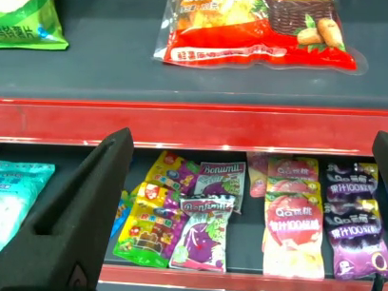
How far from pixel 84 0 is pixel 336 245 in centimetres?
57.5

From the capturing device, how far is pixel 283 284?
560 millimetres

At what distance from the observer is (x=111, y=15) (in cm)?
38.7

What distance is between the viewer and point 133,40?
0.342 metres

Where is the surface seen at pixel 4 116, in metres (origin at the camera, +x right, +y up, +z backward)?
(-0.167, 0.025, -0.301)

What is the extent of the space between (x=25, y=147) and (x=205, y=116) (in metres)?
0.685

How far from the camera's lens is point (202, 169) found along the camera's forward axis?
0.720 m

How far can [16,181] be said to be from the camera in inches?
28.49

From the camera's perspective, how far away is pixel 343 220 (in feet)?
1.948

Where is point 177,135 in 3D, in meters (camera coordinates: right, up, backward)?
(-0.013, 0.008, -0.275)

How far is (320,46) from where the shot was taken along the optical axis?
0.275 metres

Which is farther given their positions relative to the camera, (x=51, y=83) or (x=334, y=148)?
(x=51, y=83)

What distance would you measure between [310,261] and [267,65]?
1.389 ft

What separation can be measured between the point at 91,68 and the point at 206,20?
11.7 cm

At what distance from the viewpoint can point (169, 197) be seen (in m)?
0.670

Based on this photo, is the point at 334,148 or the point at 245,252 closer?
the point at 334,148

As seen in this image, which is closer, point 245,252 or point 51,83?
point 51,83
